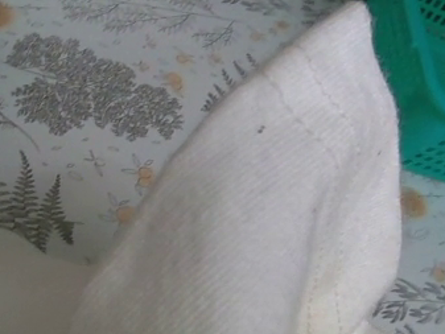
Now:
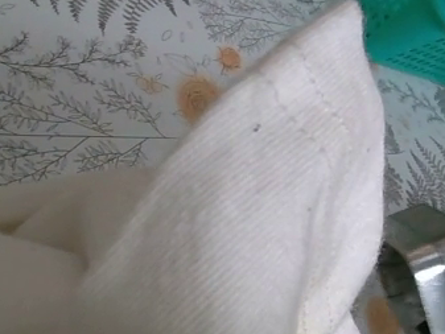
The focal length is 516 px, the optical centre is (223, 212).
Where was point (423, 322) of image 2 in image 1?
moved
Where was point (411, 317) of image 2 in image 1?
moved
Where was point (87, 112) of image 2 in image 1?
hidden
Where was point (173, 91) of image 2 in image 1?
hidden
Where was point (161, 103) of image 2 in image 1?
hidden
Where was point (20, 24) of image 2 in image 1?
hidden
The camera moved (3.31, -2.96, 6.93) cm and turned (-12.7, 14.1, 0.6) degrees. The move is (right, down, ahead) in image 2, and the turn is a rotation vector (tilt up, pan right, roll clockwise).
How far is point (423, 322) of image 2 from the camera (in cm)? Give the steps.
Same point in image 1: it moved, so can't triangulate
Depth ≈ 15.9 cm
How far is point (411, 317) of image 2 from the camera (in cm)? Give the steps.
Same point in image 1: it moved, so can't triangulate
Depth ≈ 16.4 cm
